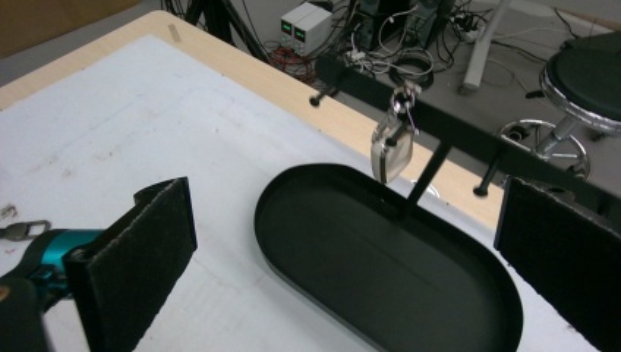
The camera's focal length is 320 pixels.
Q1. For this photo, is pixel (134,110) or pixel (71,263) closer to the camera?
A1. Pixel (71,263).

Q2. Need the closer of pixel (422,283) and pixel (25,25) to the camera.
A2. Pixel (422,283).

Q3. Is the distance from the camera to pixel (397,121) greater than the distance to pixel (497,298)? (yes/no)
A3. No.

